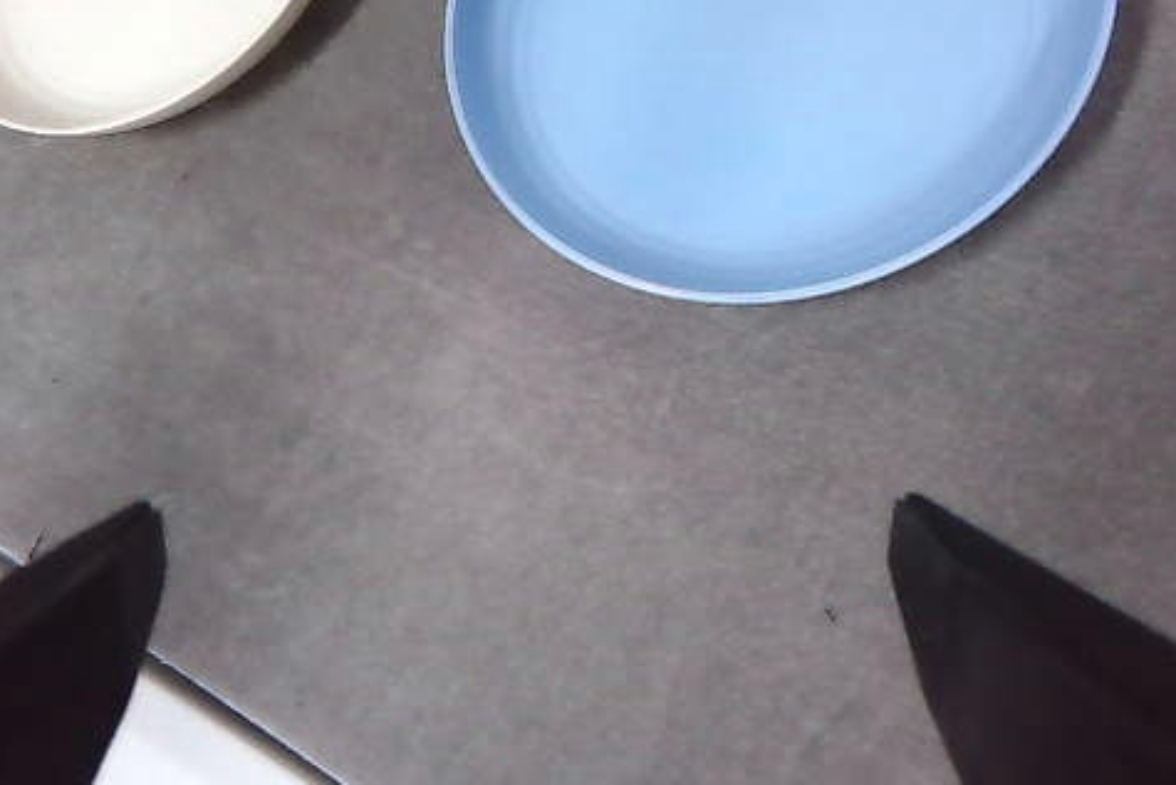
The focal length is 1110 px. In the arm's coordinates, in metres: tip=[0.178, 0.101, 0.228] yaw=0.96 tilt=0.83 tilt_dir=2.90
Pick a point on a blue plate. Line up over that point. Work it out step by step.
Blue plate: pixel (781, 8)
Spot straight below the gripper: (799, 649)
Offset right in the image ≈ 0.012 m
Offset up in the image ≈ 0.194 m
Image right, in the arm's axes = (cos(yaw), sin(yaw)) = (cos(0.96), sin(0.96)) = (0.574, 0.819)
Image up, in the arm's axes = (-sin(yaw), cos(yaw)) = (-0.819, 0.574)
Move = offset right × image right + offset up × image up = 0.012 × (0.574, 0.819) + 0.194 × (-0.819, 0.574) = (-0.152, 0.121) m
New position = tip + move = (0.178, 0.101) + (-0.152, 0.121) = (0.026, 0.222) m
Distance to move = √((-0.152)² + 0.121²) = 0.194 m
Lined up before the move (within 0.02 m)? 0.194 ≥ 0.02, so no
